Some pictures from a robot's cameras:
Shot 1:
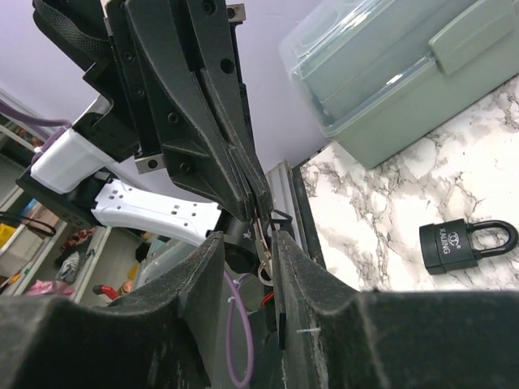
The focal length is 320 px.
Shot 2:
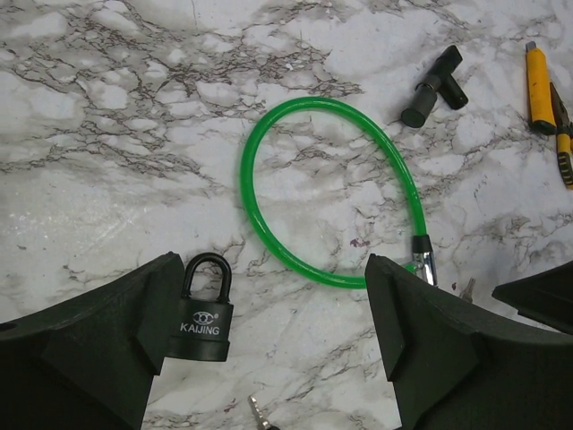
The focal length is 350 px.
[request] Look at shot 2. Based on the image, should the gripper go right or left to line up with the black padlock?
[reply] left
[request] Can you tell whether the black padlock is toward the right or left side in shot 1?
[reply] right
